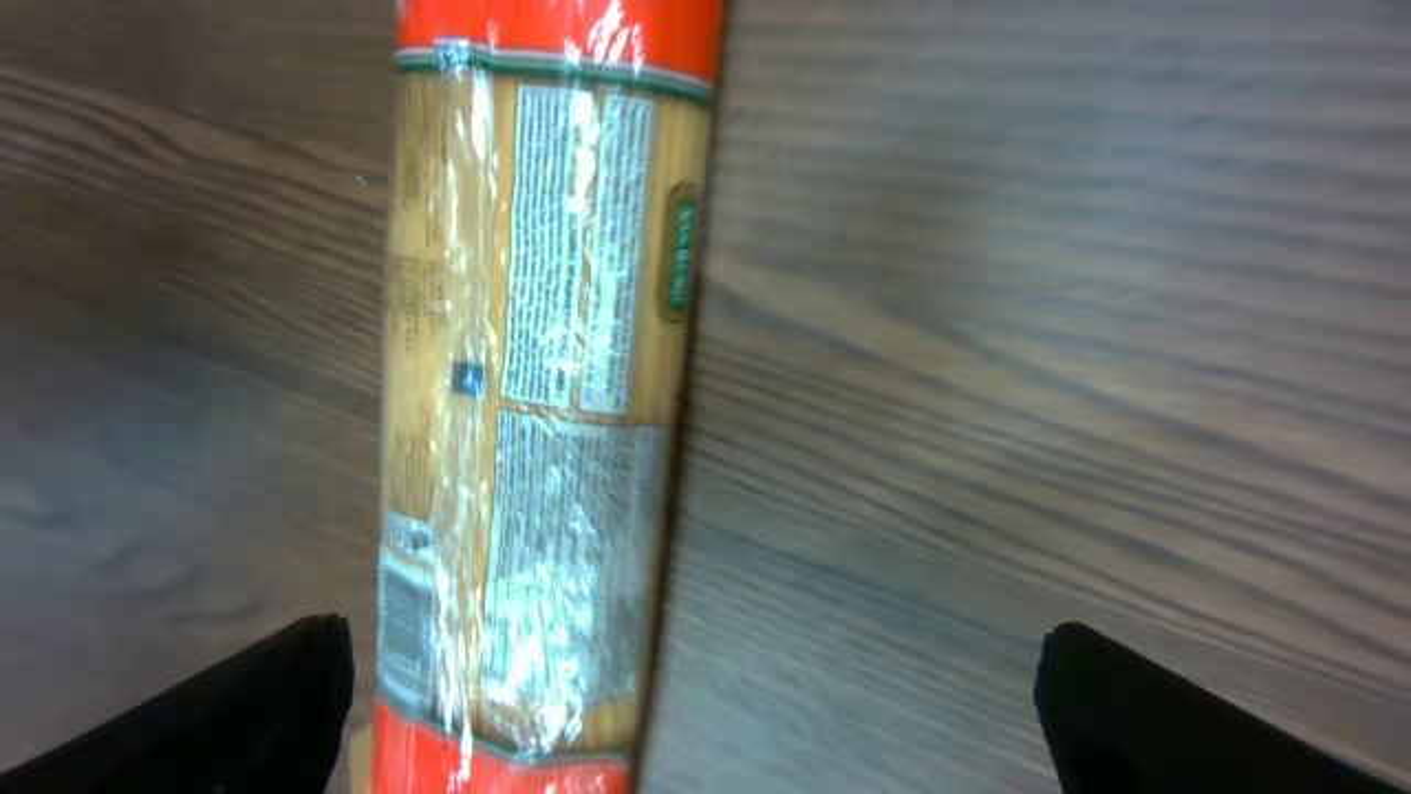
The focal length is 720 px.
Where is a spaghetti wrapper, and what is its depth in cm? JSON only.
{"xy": [556, 89], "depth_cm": 16.2}
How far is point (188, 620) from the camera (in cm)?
27.3
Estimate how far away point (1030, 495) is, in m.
0.180
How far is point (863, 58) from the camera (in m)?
0.175
